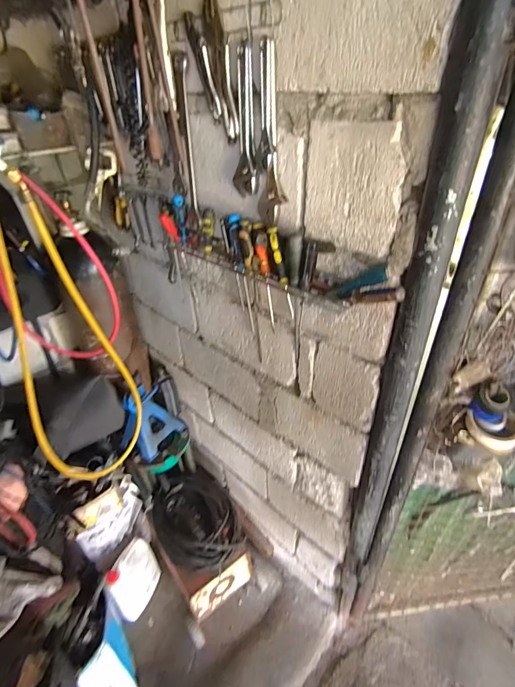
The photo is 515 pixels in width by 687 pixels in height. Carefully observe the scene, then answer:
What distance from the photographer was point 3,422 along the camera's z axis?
4.513 feet

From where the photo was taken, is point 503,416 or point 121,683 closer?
point 503,416

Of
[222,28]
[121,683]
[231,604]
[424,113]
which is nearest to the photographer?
[424,113]

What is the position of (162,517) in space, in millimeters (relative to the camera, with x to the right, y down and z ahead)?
(-357, 649, 1362)

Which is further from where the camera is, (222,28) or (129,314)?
(129,314)

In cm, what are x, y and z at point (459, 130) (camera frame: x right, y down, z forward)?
(25.3, -26.8, 45.7)

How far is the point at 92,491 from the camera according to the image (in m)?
1.302

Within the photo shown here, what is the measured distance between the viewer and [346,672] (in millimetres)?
1217

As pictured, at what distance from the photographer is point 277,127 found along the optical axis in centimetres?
63.9

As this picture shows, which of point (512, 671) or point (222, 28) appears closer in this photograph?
point (222, 28)

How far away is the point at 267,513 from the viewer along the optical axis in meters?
1.435

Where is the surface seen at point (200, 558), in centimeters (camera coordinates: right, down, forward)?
(-19.1, 71.8, 121.5)

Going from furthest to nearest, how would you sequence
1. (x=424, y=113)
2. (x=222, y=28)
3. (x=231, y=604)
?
(x=231, y=604), (x=222, y=28), (x=424, y=113)

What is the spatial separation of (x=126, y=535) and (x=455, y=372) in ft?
4.423

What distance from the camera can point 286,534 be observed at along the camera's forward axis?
1.367 meters

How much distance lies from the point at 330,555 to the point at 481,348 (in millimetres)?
911

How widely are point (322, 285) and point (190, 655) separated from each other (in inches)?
54.89

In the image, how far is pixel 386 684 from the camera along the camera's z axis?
3.882 feet

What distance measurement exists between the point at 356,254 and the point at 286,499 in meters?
0.926

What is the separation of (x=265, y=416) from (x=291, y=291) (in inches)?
18.83

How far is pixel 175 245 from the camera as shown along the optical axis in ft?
3.237

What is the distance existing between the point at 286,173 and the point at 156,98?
0.276 m

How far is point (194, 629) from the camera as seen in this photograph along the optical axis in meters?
1.288
